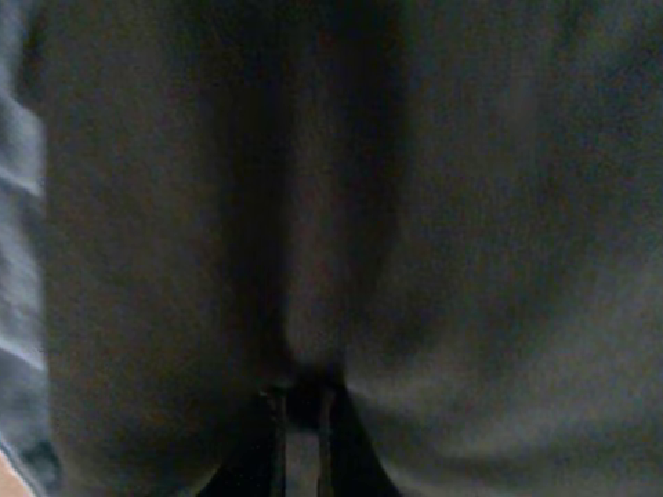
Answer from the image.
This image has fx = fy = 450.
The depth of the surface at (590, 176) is 9.7cm.
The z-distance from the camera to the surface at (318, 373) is 10.2cm.
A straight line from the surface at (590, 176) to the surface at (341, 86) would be 5.4cm long.
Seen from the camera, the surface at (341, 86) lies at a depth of 8.4cm.
